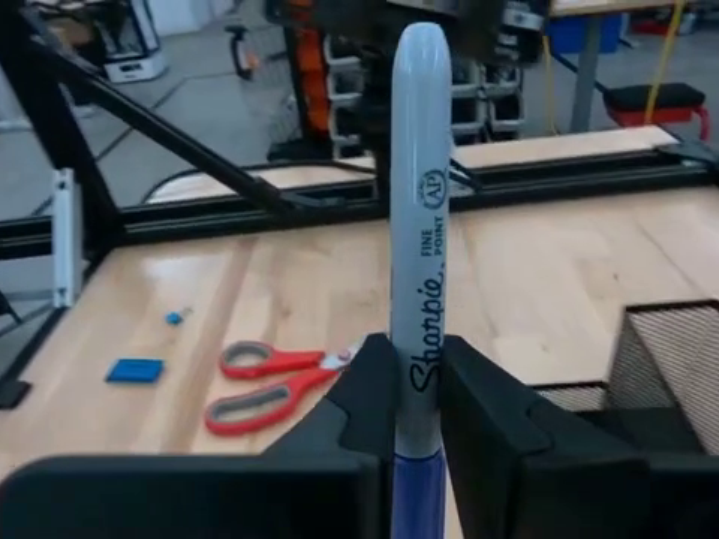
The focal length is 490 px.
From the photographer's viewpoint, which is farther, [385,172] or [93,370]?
[385,172]

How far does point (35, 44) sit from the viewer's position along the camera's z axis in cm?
45.6

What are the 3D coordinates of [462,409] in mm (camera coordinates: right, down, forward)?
(17, 23, 79)

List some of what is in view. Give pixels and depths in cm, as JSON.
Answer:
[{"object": "grey marker", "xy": [418, 225], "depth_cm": 9.3}]

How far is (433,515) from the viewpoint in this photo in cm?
10.4

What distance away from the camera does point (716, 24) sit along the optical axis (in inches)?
160.10

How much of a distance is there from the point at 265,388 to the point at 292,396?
26mm

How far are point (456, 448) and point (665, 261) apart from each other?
0.455 m

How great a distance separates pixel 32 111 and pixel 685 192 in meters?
0.704

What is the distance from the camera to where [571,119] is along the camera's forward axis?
243.0 centimetres

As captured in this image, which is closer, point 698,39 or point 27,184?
point 27,184

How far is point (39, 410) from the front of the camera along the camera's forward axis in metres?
0.393

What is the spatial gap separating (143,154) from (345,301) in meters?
3.183

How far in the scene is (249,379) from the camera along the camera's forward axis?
0.393 meters

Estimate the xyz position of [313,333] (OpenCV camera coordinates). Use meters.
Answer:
(-0.040, 0.056, 0.428)

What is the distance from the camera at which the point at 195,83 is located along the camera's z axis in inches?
175.91

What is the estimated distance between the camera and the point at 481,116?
2.074m

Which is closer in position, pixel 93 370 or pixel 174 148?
pixel 93 370
